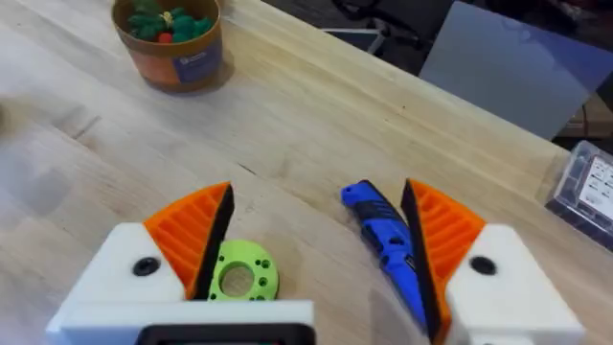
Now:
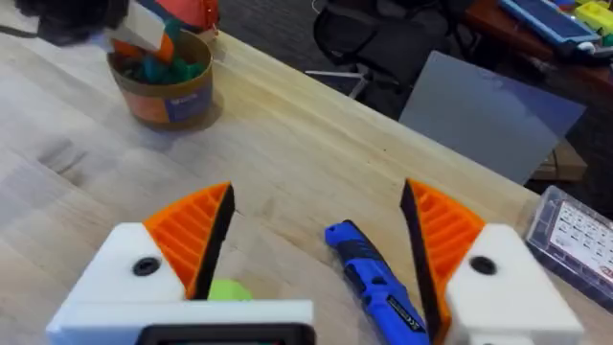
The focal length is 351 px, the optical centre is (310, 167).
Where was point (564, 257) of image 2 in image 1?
[594, 215]
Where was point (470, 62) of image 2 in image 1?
[496, 12]
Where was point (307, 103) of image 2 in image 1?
[322, 60]
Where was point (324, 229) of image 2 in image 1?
[340, 190]
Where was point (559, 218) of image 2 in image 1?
[590, 175]
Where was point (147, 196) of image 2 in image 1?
[162, 159]
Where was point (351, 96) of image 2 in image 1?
[369, 52]
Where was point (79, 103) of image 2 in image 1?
[88, 66]
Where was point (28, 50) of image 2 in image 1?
[33, 12]
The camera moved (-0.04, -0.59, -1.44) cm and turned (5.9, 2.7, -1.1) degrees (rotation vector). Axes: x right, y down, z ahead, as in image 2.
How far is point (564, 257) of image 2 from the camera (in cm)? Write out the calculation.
Same point in image 1: (594, 215)
Lens distortion: small
Without the rotation = (594, 215) rotated by (-5.9, -2.7, 1.1) degrees = (572, 255)
Parallax in x = 572 - 564 = 8 px, too small to triangulate
Depth ≈ 48.3 cm
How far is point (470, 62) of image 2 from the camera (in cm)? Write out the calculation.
Same point in image 1: (496, 12)
Lens distortion: small
Without the rotation = (496, 12) rotated by (-5.9, -2.7, 1.1) degrees = (471, 60)
Parallax in y = 60 - 62 = -2 px, too small to triangulate
Depth ≈ 136.7 cm
